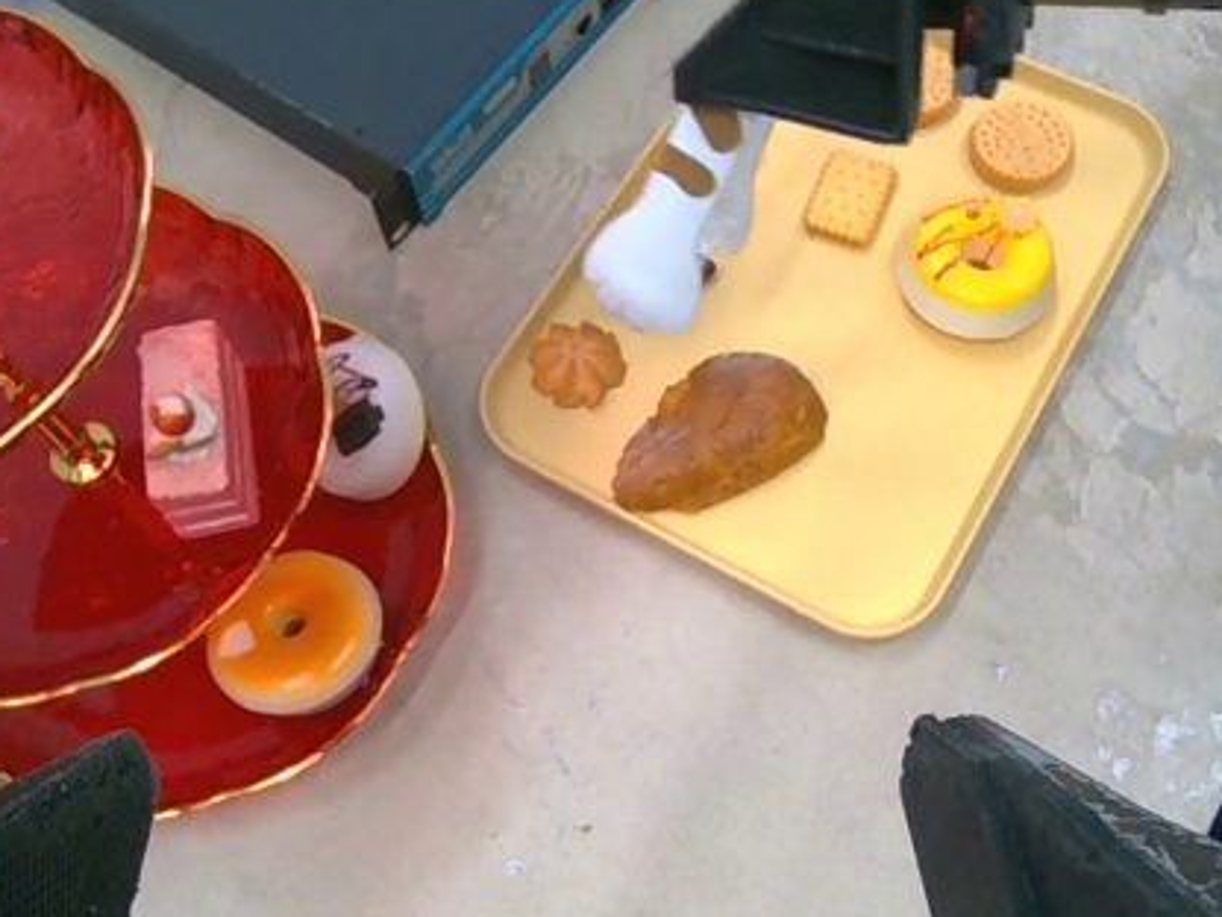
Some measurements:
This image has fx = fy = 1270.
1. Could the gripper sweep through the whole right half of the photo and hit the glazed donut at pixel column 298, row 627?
No.
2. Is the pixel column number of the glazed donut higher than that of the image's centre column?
No.
